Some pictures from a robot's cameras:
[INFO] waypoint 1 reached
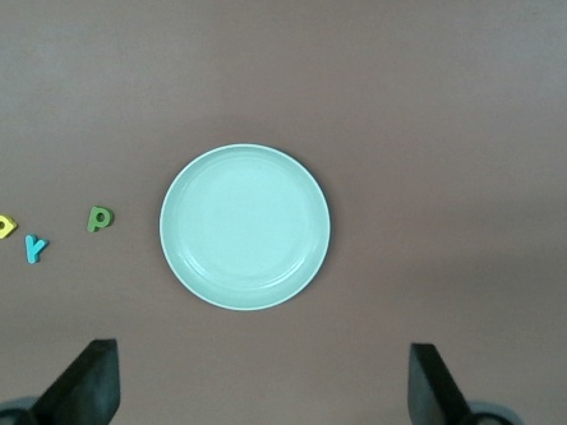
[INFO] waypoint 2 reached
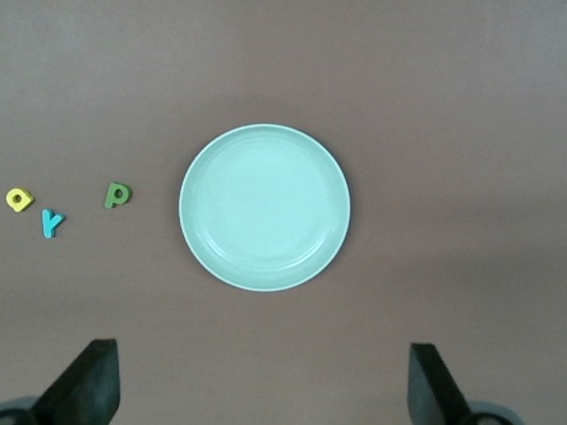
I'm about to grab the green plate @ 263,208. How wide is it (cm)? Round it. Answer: About 20 centimetres.
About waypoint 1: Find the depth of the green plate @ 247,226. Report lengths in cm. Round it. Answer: About 60 centimetres.
